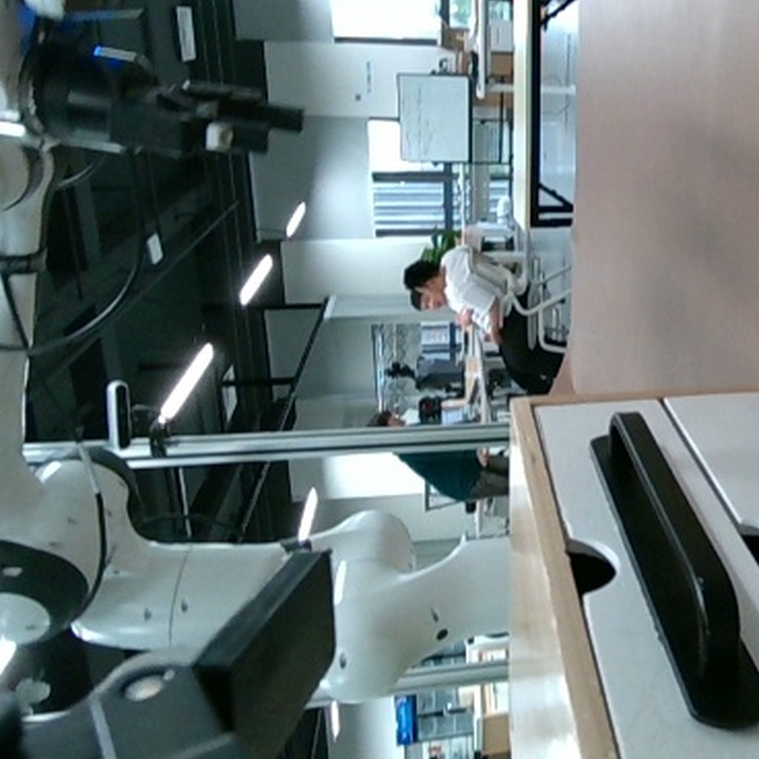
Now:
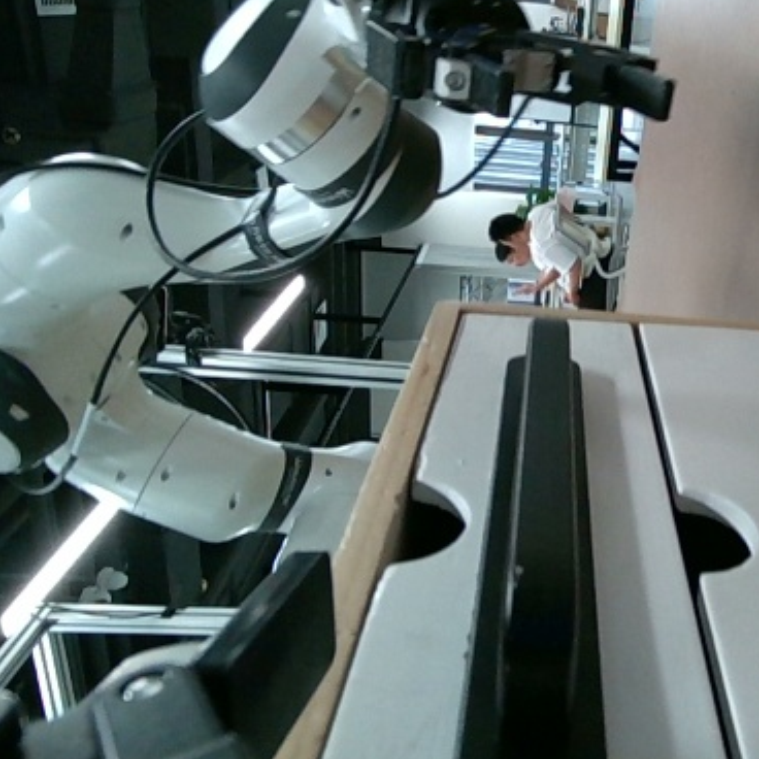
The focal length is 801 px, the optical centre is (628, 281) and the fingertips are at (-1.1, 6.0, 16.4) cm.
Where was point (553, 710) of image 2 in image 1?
[734, 653]
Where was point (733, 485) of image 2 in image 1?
out of view
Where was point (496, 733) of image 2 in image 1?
[701, 672]
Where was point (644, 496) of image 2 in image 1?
[718, 527]
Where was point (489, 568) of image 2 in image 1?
[651, 585]
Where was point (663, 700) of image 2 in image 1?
out of view
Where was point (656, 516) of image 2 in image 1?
[731, 540]
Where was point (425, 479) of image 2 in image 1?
[575, 537]
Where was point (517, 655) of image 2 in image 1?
[713, 625]
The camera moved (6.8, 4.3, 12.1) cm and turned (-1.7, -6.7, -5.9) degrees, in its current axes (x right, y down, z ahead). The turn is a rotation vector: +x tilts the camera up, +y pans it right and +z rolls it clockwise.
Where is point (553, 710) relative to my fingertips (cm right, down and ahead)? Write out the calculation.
In image 1: (734, 653)
Lens distortion: small
Corrected for the turn = (734, 653) rotated by (1.7, 6.7, 5.9) degrees = (791, 645)
Disparity in x = 791 − 553 = 238 px
Pixels from centre = 791 − 628 = 163 px
Depth = (focal length × move right − pixels from centre × move ahead) ÷ disparity = (801 × 6.8 − 163 × 12.1) ÷ 238 = (5446.8 − 1972.3) ÷ 238 = 3474.5 ÷ 238 = 14.6 cm
Right of the camera = (x − centre x) × depth ÷ focal length = (553 − 628) × 14.6 ÷ 801 = -1.4 cm
Down from the camera = (y − centre y) × depth ÷ focal length = (710 − 281) × 14.6 ÷ 801 = 7.8 cm
Offset = (right, down, depth) − fingertips = (-1.4, 7.8, 14.6) − (-1.1, 6.0, 16.4) = (-0.3, 1.8, -1.8) cm
Would the fingertips close on that exact spot? maybe
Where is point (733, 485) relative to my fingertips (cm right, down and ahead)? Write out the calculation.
In image 1: out of view, so can't triangulate
Depth by eye ≈ 24.9 cm
Right of the camera = (x − centre x) × depth ÷ focal length = (733 − 628) × 24.9 ÷ 801 = 3.3 cm
Down from the camera = (y − centre y) × depth ÷ focal length = (485 − 281) × 24.9 ÷ 801 = 6.3 cm
Offset = (right, down, depth) − fingertips = (3.3, 6.3, 24.9) − (-1.1, 6.0, 16.4) = (4.4, 0.3, 8.5) cm
Would the fingertips close on that exact spot? no
